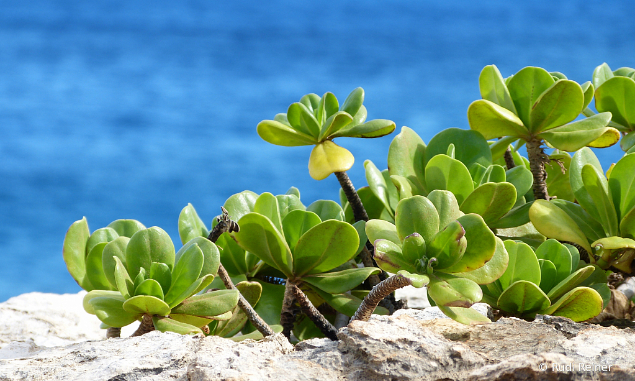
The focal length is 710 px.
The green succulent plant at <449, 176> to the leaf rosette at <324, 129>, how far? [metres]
0.160 metres
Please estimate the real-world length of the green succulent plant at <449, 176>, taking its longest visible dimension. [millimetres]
194 millimetres
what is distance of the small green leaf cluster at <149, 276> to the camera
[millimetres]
718 millimetres
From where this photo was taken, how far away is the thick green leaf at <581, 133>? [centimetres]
82.0 centimetres
